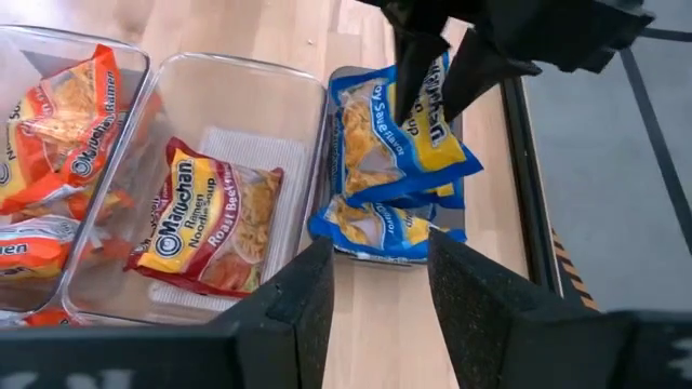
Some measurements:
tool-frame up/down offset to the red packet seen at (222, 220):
8 cm down
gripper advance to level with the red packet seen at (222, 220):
20 cm
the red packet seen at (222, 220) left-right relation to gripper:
Left
